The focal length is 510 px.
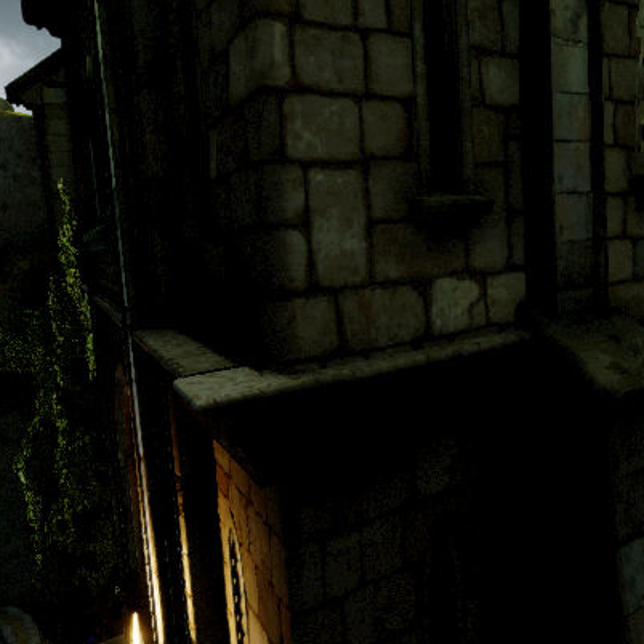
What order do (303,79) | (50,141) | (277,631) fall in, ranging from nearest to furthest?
(303,79) < (277,631) < (50,141)

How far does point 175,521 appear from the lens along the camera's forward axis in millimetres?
4170

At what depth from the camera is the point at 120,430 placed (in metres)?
7.37

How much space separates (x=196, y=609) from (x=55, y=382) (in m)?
9.47

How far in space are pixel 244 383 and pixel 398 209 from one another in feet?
3.81

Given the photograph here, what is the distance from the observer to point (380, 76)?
2444 mm

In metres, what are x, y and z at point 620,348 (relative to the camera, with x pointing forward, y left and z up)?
(3.02, -1.72, -0.14)

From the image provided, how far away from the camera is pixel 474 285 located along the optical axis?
290 centimetres

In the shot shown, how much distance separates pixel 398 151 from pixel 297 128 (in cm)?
57

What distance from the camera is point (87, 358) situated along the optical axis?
36.6ft

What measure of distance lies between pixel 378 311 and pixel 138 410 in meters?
2.34

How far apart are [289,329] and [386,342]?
0.56 metres

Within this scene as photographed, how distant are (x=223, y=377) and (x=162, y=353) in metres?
0.74

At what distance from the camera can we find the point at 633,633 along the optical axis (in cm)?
303

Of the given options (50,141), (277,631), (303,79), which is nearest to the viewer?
(303,79)

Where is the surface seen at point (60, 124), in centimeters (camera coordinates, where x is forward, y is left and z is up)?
(1030, 549, 416)

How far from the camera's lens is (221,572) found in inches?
166

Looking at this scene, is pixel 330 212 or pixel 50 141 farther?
pixel 50 141

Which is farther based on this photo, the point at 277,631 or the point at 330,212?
the point at 277,631

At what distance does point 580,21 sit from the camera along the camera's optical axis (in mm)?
2947

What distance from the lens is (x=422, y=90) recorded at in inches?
101

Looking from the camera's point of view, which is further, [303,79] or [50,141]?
[50,141]

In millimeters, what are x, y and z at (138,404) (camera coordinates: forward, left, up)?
(4000, 1423, -620)
